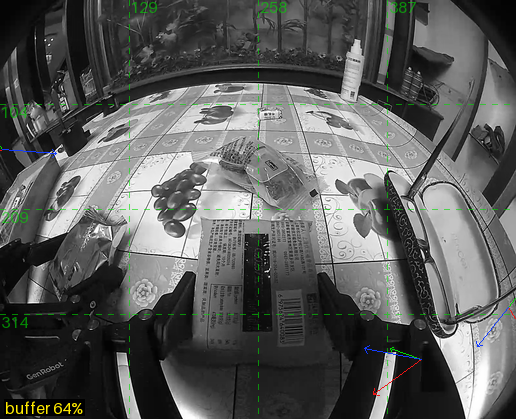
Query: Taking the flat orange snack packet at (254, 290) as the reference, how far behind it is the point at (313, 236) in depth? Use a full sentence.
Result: Along the optical axis, the point at (313, 236) is offset behind the flat orange snack packet at (254, 290) by 0.042 metres.
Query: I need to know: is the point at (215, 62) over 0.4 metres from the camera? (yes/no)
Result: Yes.
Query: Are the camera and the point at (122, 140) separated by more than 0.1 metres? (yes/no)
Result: Yes.
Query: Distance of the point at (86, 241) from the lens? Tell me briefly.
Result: The point at (86, 241) sits 0.109 metres from the camera.
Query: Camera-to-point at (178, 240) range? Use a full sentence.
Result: Looking through the camera, the point at (178, 240) is about 0.141 metres away.
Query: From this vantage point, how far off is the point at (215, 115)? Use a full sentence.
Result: Looking through the camera, the point at (215, 115) is about 0.290 metres away.
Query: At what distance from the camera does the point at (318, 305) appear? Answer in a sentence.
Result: The distance between the camera and the point at (318, 305) comes out to 0.096 metres.
